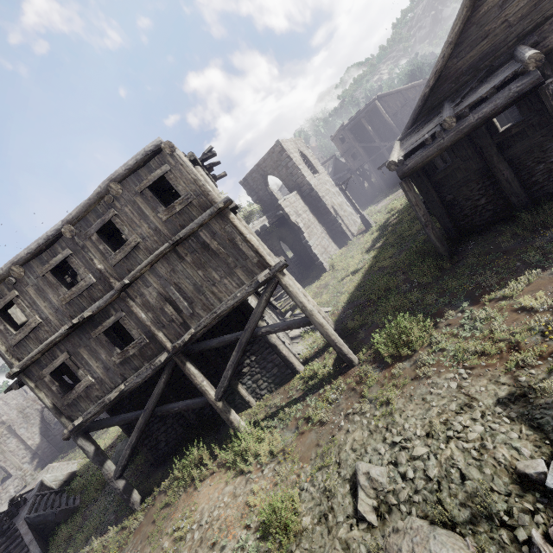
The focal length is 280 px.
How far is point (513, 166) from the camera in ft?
34.9

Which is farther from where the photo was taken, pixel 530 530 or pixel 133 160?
pixel 133 160

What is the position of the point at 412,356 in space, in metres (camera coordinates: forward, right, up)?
(8.34, 4.10, -2.41)

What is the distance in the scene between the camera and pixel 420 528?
470 centimetres

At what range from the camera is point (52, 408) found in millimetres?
9734

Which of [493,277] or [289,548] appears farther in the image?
[493,277]

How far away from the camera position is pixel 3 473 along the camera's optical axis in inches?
1494

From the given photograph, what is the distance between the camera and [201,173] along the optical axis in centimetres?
1140

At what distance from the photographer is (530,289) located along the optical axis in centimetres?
748

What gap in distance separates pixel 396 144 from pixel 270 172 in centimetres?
1618

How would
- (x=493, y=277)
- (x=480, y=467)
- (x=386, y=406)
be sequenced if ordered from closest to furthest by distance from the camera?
(x=480, y=467) → (x=386, y=406) → (x=493, y=277)

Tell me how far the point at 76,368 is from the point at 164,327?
134 inches

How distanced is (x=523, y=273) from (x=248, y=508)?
10131mm

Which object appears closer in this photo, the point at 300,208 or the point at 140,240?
the point at 140,240

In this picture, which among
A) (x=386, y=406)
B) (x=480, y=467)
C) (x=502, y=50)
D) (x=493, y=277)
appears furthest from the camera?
(x=502, y=50)

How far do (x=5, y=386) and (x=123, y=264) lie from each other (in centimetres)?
7411

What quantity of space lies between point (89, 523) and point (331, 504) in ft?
36.5

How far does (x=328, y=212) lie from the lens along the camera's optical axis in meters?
26.0

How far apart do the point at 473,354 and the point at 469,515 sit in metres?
3.55

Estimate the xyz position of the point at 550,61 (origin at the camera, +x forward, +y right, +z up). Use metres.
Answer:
(8.96, 8.89, 6.96)

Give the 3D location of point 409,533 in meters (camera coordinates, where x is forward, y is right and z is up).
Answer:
(4.77, 2.30, -4.43)

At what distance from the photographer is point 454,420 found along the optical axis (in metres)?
5.85

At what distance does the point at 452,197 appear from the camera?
12.3 meters
